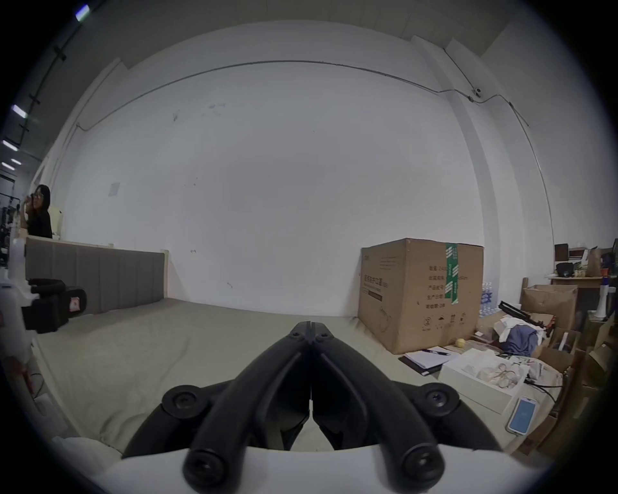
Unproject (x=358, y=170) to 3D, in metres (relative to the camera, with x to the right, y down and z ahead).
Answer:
(0.400, -0.622, 1.361)

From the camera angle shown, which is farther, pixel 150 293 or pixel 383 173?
pixel 383 173

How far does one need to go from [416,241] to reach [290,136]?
50.60 inches

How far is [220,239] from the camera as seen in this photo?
1.27 m

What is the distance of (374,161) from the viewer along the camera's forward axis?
1374 millimetres

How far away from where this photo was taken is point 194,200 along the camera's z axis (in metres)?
1.28

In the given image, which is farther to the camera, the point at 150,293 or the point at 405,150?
the point at 405,150

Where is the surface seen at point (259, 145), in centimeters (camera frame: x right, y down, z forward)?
(-40.8, -85.4, 134.3)

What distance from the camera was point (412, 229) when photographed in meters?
1.34

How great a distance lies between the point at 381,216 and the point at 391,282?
70.3cm

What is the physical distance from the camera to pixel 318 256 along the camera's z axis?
129.3cm

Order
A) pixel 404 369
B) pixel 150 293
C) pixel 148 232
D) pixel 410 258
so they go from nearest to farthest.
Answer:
pixel 404 369 → pixel 410 258 → pixel 150 293 → pixel 148 232

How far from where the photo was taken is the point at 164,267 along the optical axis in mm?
1184

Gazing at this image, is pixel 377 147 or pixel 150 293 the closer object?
pixel 150 293

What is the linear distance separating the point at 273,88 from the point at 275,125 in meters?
0.58

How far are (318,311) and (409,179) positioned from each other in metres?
1.33

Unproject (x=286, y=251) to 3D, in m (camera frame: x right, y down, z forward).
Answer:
(-0.159, 0.030, 1.284)

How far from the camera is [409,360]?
22.17 inches

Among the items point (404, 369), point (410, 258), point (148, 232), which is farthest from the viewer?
point (148, 232)

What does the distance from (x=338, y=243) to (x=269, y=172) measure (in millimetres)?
759

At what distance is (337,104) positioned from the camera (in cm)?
141.4

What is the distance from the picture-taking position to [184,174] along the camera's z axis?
4.244 feet

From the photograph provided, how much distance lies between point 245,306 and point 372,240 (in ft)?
3.48
